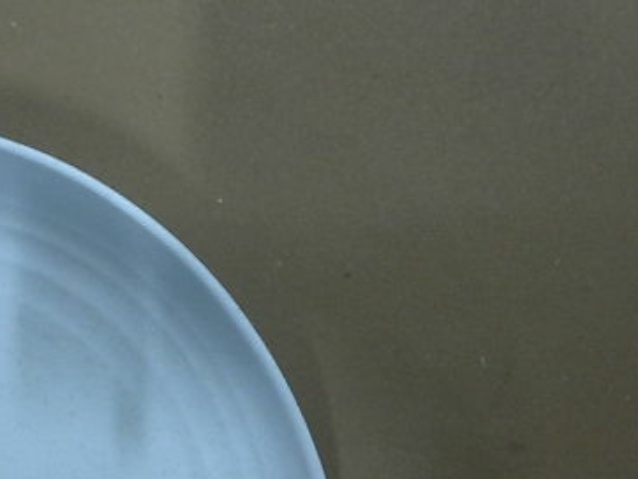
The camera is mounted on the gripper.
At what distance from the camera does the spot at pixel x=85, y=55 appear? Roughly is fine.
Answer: 21 cm
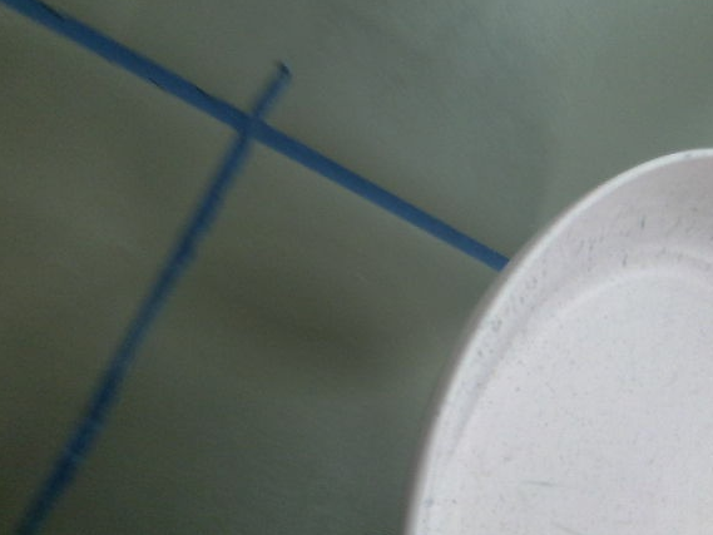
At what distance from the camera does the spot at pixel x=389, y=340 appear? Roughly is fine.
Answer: 34 cm
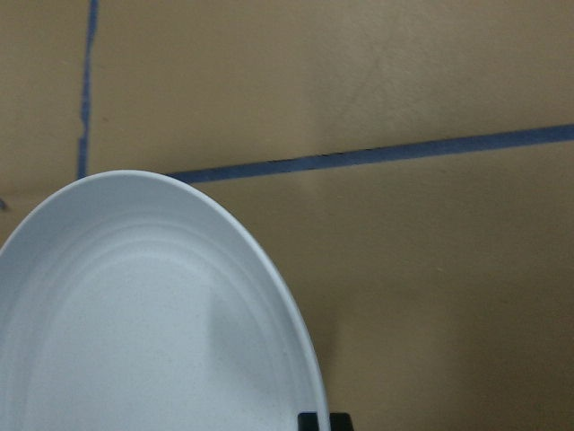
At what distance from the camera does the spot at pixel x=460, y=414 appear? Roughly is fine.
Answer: 24 cm
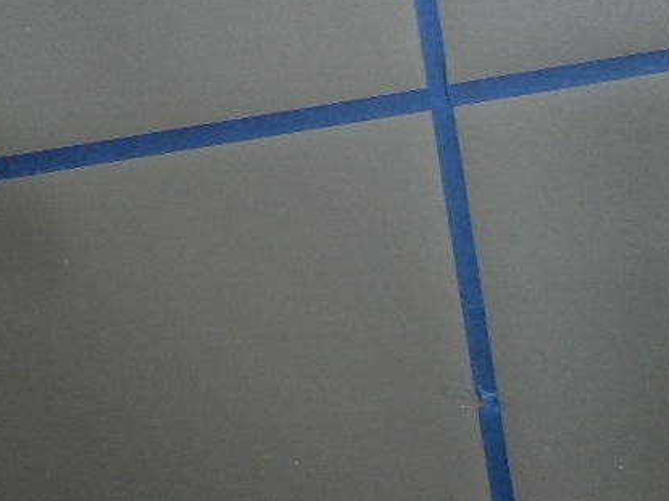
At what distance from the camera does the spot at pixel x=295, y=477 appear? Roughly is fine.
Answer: 34 cm
